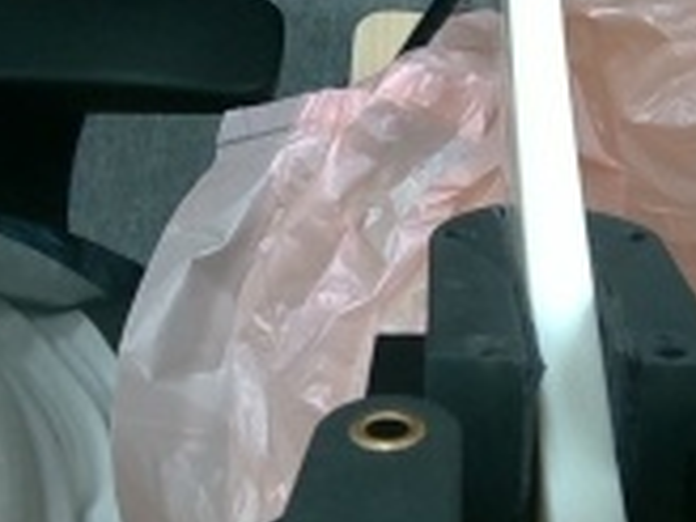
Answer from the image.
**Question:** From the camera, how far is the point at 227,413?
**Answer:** Approx. 0.197 m.

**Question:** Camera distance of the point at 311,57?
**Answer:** Approx. 1.448 m.

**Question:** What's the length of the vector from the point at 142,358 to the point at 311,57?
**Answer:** Approx. 1.292 m.

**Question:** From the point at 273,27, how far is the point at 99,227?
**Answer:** Approx. 0.822 m.

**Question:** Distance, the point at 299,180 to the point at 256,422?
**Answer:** Approx. 0.053 m.

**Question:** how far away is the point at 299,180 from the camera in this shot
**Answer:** Approx. 0.205 m.

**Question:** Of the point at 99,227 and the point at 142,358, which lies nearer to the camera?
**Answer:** The point at 142,358.

